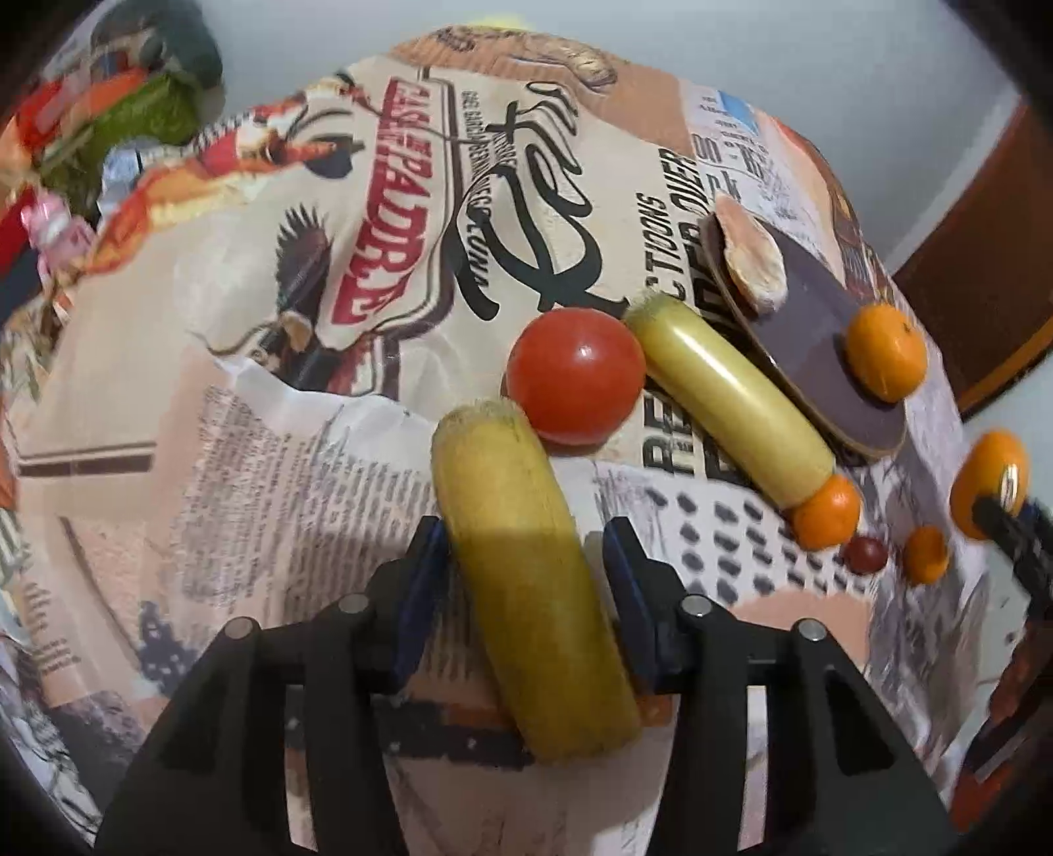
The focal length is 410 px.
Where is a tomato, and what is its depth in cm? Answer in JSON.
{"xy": [576, 369], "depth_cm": 12.4}
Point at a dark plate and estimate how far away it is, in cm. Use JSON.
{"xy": [798, 337], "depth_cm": 20.8}
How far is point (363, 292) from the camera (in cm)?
16.3
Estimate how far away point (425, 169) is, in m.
0.197
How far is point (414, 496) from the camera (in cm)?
12.2
